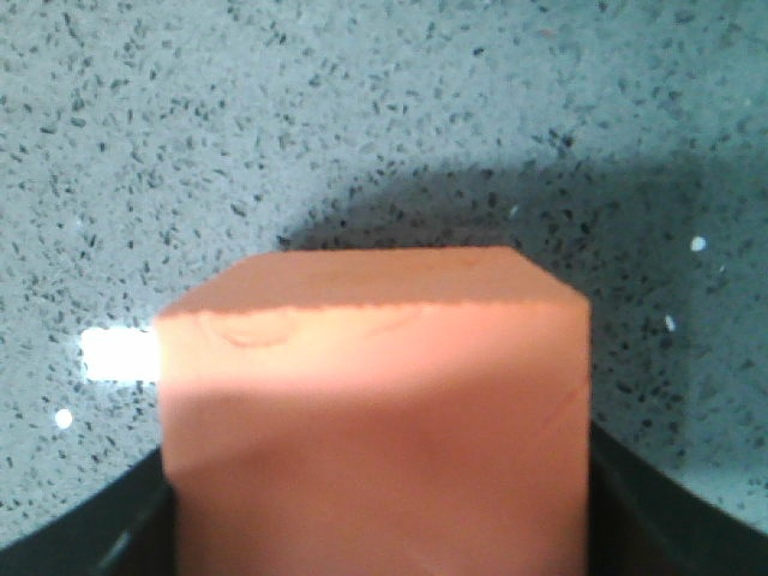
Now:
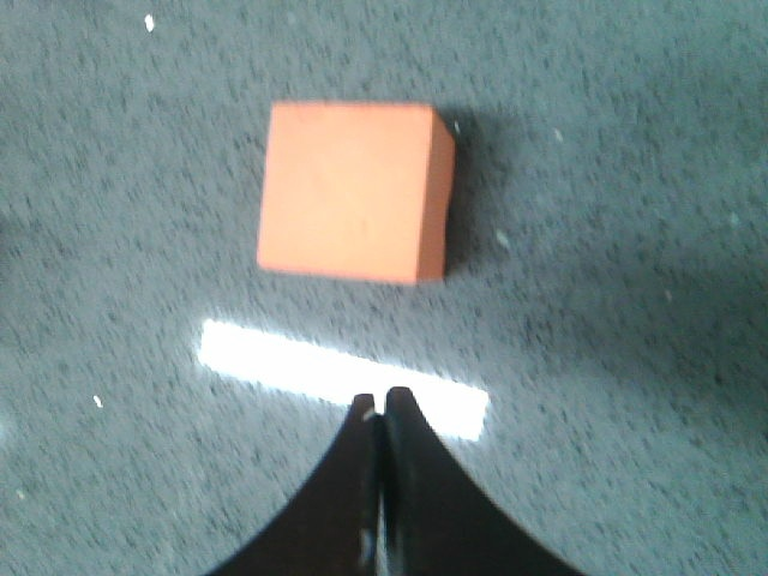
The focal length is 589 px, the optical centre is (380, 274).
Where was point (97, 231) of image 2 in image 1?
out of view
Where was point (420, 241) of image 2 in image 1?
out of view
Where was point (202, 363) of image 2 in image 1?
out of view
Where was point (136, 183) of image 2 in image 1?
out of view
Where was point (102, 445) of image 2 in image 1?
out of view
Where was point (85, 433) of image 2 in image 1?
out of view
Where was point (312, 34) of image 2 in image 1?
out of view
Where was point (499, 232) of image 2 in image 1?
out of view
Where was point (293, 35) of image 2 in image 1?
out of view
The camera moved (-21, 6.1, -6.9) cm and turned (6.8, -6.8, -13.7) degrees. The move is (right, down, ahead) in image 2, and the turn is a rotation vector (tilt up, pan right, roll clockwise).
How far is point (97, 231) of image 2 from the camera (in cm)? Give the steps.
In image 1: out of view, so can't triangulate
Depth ≈ 30.0 cm
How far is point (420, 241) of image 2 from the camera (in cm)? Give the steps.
In image 1: out of view, so can't triangulate
Depth ≈ 20.2 cm
